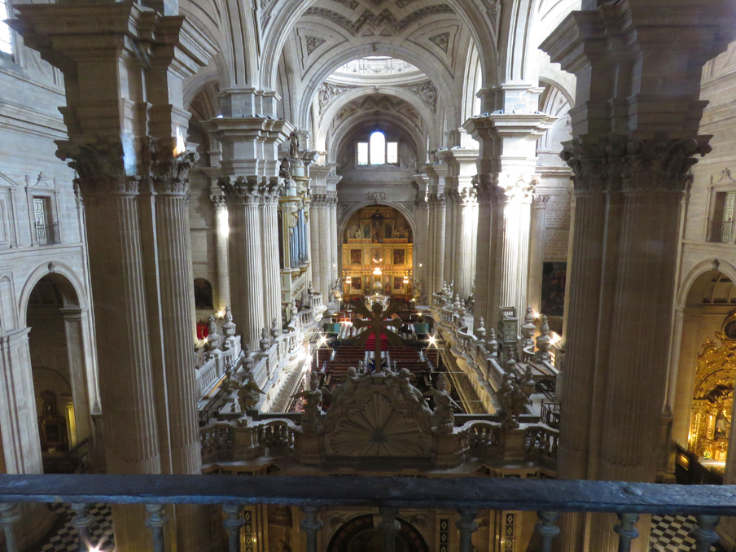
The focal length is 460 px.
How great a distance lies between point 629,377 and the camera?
5.22m

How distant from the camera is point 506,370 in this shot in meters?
8.73

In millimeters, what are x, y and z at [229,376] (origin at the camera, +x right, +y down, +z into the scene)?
(-2407, 1743, 7888)

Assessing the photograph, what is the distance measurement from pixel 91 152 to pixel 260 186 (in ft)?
20.9

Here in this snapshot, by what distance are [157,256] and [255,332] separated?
20.7 ft

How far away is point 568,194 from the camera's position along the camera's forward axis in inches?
729

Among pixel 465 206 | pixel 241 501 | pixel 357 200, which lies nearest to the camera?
pixel 241 501

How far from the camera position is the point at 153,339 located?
17.4 feet

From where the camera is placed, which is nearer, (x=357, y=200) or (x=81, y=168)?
(x=81, y=168)

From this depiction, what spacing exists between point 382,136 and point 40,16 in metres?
27.4

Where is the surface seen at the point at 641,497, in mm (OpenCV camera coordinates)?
(908, 735, 1526)

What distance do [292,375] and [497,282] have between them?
21.1 ft

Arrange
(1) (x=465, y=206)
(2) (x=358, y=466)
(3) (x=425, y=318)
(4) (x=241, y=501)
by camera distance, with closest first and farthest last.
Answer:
1. (4) (x=241, y=501)
2. (2) (x=358, y=466)
3. (1) (x=465, y=206)
4. (3) (x=425, y=318)

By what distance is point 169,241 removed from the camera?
5.33 metres

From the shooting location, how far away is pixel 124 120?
4.72 metres

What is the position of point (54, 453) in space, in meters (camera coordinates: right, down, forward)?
(-7.38, 4.18, 10.70)

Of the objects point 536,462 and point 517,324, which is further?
point 517,324

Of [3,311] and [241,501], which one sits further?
[3,311]

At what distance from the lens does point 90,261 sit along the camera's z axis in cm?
497

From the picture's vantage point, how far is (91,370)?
33.9ft

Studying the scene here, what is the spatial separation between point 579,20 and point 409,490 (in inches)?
207

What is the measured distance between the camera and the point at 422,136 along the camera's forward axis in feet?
86.7

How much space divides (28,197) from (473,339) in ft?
32.5
